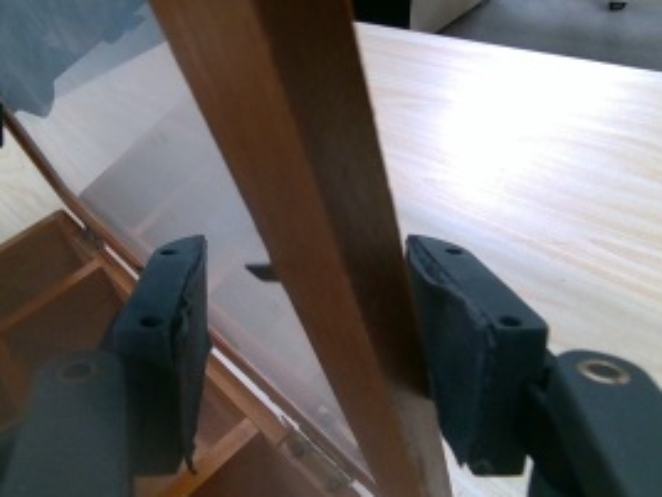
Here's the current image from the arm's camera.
[request] The spot at pixel 453,157 and the spot at pixel 302,255: which is further from the camera?
[reply] the spot at pixel 453,157
[request] Give the 3D distance separating the spot at pixel 413,364 and the spot at pixel 440,199.
[reply] 255 mm
[request] distance camera the spot at pixel 381,293
[reply] 75 mm
[request] Kindly provide the distance between the spot at pixel 366,330 and the spot at pixel 381,293.
[reply] 5 mm
[request] Quick one: depth of the spot at pixel 413,364?
[reply] 89 mm
[request] The spot at pixel 440,199 and the spot at pixel 174,347: which is further from the camera?
[reply] the spot at pixel 440,199
[request] Find the distance between the spot at pixel 366,330 and the camera.
[reply] 75 mm
